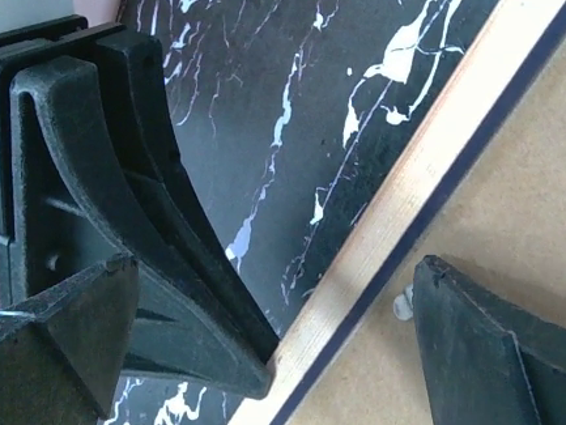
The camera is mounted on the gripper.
**What is the depth value of pixel (481, 153) in centimeters? Roughly is fine. Format: JSON**
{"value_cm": 14}

**Pixel (519, 39) is how far from the camera in centimeters? Roughly is fine. Format: JSON**
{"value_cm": 14}

**What's the range from the camera to pixel (1, 203) in centimeters? Roughly is fine. Format: JSON**
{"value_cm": 15}

**Range to pixel (298, 224) in centimeters? Roughly is fine. Format: JSON**
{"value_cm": 21}

**I'm wondering how far pixel (4, 199) is from pixel (192, 285). Report lengths in centimeters. Roughly is fine. Format: JSON**
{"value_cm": 6}

**What distance is pixel (192, 285) from the camera at in centimeters? Roughly is fine. Format: JSON**
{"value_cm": 18}

